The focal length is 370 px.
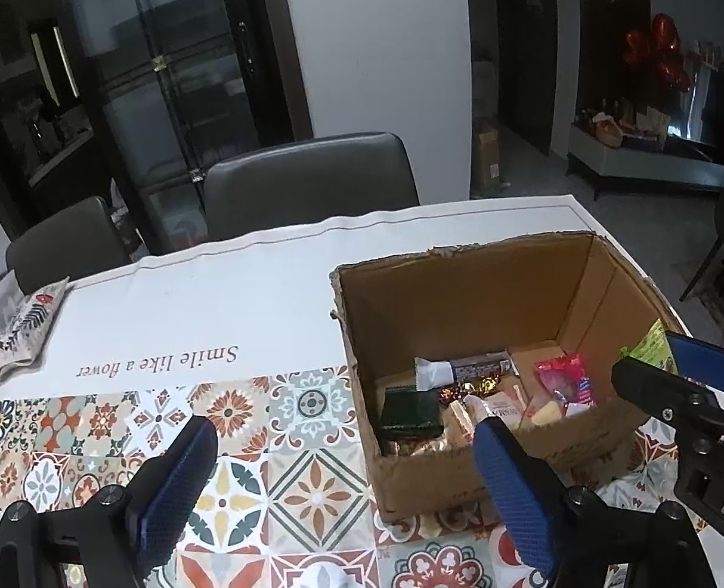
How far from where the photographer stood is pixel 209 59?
105.5 cm

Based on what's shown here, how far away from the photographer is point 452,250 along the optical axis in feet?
0.873

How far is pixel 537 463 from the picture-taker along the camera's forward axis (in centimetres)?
8.4

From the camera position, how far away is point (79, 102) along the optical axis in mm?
2295

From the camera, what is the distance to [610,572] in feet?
0.621

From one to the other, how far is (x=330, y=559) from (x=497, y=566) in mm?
139

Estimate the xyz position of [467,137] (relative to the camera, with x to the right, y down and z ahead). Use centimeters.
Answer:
(41.6, -61.7, 130.5)

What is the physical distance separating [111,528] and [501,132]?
3.475 metres

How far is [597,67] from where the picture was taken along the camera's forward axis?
5.546 feet

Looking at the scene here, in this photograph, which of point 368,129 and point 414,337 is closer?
point 414,337

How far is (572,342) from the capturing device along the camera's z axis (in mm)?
337

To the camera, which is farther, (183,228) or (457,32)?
(183,228)

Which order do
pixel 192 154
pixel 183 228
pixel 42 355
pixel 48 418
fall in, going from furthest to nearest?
pixel 183 228
pixel 192 154
pixel 42 355
pixel 48 418

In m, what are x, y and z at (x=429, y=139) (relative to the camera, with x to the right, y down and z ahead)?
(0.260, -0.592, 1.297)

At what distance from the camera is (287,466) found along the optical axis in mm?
308

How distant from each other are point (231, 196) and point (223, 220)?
0.155ft

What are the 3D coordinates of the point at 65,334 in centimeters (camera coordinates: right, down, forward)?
(-51.4, 5.9, 48.1)

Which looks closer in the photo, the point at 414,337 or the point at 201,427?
the point at 201,427

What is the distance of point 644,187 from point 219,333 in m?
2.851

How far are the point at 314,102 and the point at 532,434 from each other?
125.8 cm

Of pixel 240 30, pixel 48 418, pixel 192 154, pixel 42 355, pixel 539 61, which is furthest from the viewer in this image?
pixel 539 61

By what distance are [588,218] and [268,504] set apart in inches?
25.60

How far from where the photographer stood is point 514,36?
93.46 inches
